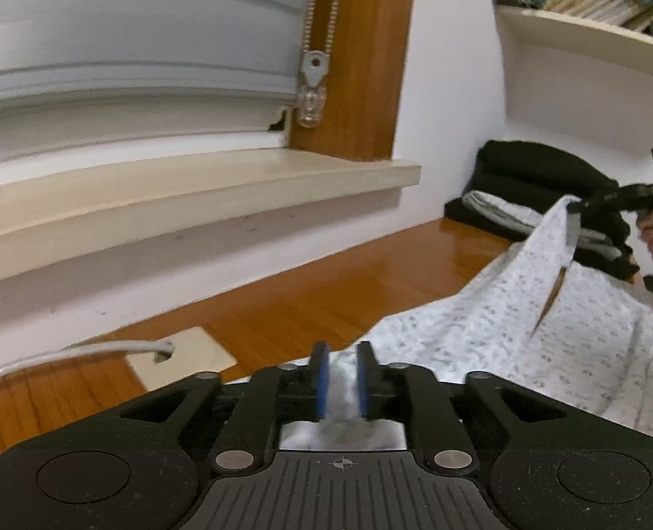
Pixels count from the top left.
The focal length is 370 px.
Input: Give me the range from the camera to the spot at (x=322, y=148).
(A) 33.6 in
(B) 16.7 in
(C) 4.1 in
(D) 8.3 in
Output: (B) 16.7 in
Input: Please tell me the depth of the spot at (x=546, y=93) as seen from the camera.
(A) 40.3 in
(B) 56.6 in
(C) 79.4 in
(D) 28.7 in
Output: (D) 28.7 in
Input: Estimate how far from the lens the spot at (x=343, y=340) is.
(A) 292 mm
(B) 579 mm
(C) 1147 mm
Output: (A) 292 mm
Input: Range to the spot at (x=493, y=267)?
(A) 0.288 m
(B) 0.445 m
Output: (B) 0.445 m
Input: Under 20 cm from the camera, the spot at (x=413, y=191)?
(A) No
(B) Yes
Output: (A) No
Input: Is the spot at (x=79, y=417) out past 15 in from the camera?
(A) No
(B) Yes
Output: (A) No
